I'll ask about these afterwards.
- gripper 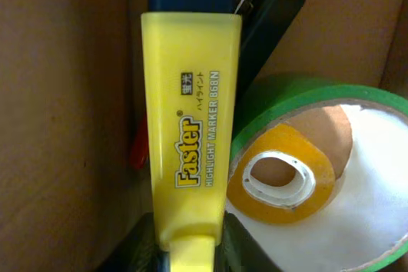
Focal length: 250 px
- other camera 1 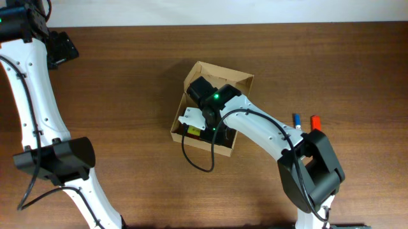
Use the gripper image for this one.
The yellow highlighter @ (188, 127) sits 2 inches from the gripper's fingertips.
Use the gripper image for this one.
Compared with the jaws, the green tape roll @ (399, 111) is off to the right.
